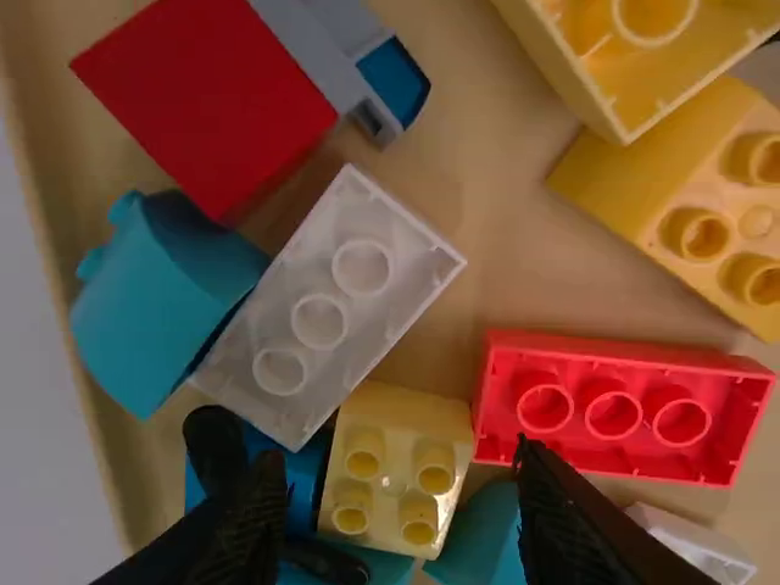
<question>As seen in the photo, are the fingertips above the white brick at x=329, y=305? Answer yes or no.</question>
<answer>No.</answer>
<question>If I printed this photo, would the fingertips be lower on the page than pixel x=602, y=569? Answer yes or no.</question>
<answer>No.</answer>
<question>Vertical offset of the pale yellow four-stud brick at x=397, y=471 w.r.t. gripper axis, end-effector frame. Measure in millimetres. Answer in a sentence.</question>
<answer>Seen from the wrist camera, the pale yellow four-stud brick at x=397, y=471 sits off the gripper axis vertically, at 15 mm down.</answer>
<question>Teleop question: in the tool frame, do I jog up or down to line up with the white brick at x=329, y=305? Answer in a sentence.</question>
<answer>In the tool frame, the vertical direction toward the white brick at x=329, y=305 is up.</answer>
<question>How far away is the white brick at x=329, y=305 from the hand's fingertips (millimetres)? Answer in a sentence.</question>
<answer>The gap between the jaw tips and the white brick at x=329, y=305 is about 38 mm.</answer>
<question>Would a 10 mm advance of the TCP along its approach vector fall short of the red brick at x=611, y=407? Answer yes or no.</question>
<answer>yes</answer>
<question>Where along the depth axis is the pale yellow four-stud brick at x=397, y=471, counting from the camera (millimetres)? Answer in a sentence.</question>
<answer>Relative to the camera, the pale yellow four-stud brick at x=397, y=471 sits at a depth of 114 mm.</answer>
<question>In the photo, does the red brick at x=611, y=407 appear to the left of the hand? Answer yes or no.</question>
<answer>no</answer>
